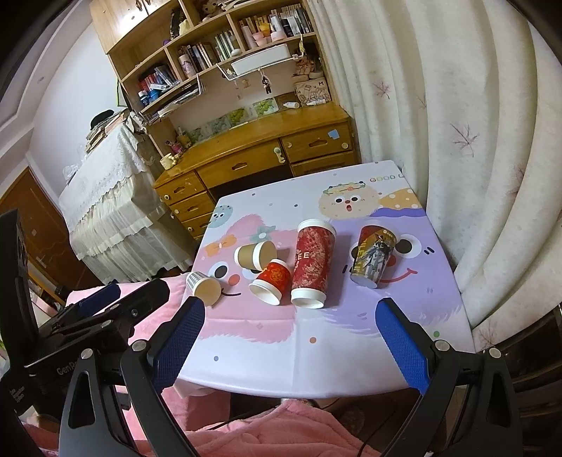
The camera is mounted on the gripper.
What's the depth to the spot at column 411, row 80? Give it in meters. Roughly is fine.
Around 0.33 m.
the camera and the spot at column 179, row 248 less than 0.9 m apart? True or false?
False
I want to know how far the spot at column 342, row 251 is from the camera. Give it in meters. Roughly is fine.
Roughly 0.49 m from the viewpoint.
Which is farther from the spot the photo was taken from, the spot at column 416, row 162 or the spot at column 175, row 104?
The spot at column 175, row 104 is the more distant one.
Between the spot at column 244, row 388 and the spot at column 350, row 167, which is at greater depth?
It would be the spot at column 350, row 167.
